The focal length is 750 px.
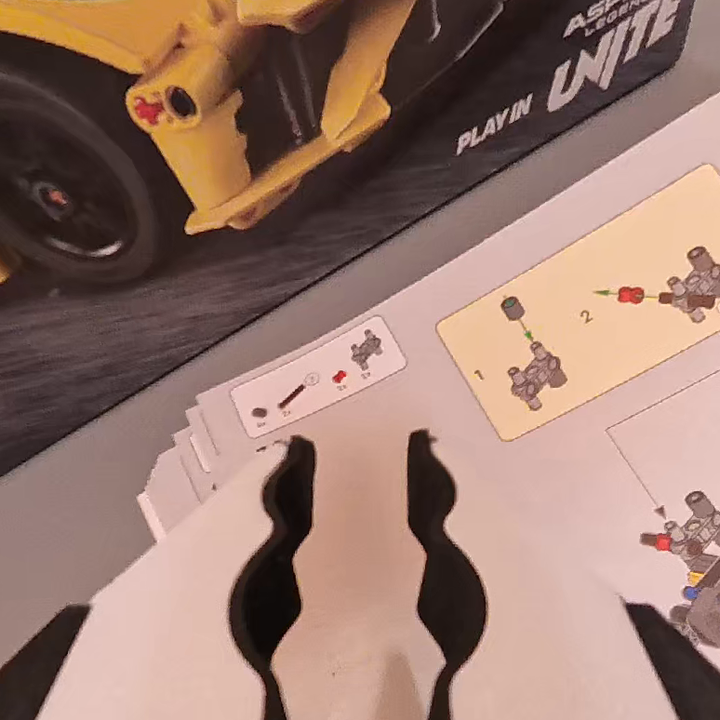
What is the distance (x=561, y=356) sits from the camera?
226 mm

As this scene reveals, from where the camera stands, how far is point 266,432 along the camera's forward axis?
23.1cm

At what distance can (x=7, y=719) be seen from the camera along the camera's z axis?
0.073 m

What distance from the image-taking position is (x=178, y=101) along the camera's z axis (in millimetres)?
200

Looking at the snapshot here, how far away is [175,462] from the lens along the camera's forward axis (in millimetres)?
229

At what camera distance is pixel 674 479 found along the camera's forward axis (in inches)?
7.84

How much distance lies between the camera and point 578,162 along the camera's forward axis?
28.3 centimetres

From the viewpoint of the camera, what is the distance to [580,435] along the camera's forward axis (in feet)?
0.695
